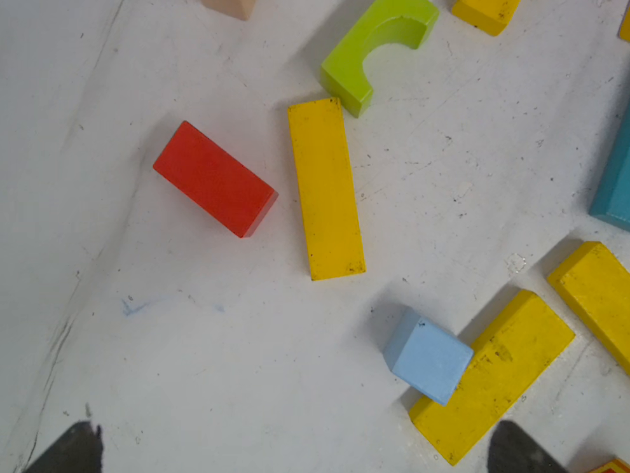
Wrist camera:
Would pulling the yellow bar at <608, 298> to the right bring it closer to the centre of the photo?
A) yes
B) no
B
To guard the light-blue cube at <425, 354> against a sideways collision with the yellow bar, on which side of the light-blue cube at <425, 354> should a bumper go, right or left?
A) right
B) left
A
A person stands across from the camera looking straight at it. To that person, is the red block at <196, 166> on the left or right side of the light-blue cube at <425, 354>?
A) left
B) right
B
Sweeping your gaze up the frame from its lower edge, which would you notice first, the red block at <196, 166> or the yellow bar?
A) the yellow bar
B) the red block
A
